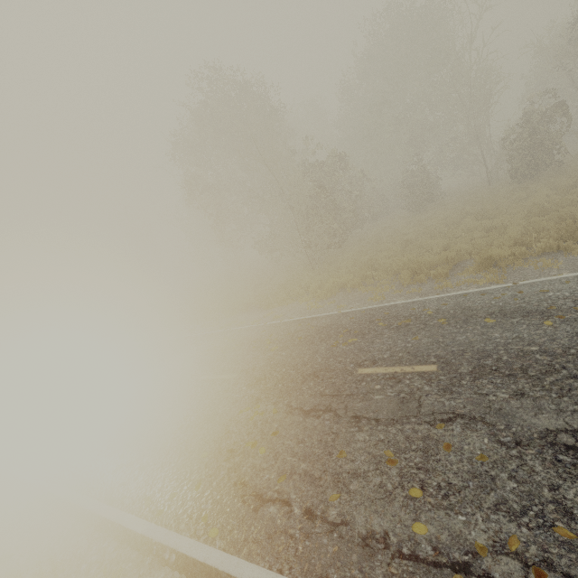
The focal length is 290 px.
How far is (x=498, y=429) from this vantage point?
12.4ft

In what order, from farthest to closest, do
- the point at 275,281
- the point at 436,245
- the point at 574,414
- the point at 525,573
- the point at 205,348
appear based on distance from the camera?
the point at 275,281
the point at 436,245
the point at 205,348
the point at 574,414
the point at 525,573

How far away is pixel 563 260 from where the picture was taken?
26.0 ft

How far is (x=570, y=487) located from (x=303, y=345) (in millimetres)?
5808

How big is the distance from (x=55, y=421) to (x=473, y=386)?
1233 centimetres

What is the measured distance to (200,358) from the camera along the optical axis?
400 inches

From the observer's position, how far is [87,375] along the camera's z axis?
13.6 meters

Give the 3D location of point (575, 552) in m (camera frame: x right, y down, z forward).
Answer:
(2.51, 2.31, 2.53)

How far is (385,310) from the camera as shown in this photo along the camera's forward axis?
28.3 ft

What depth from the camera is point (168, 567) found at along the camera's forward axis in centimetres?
389

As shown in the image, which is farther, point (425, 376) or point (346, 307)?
point (346, 307)

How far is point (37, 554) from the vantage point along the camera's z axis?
5.00 metres

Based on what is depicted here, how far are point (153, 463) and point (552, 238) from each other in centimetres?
1214

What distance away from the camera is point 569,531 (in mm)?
2666

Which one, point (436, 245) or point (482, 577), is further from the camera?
point (436, 245)

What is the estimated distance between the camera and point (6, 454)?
8.84 m

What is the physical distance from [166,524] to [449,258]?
1050 cm

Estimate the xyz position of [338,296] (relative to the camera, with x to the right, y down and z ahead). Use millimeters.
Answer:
(2038, 318, 11969)

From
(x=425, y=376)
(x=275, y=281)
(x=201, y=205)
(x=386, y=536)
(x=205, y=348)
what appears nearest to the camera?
(x=386, y=536)

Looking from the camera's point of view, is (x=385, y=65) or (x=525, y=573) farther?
(x=385, y=65)

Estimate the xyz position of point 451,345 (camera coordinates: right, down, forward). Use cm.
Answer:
(323, 113, 577)
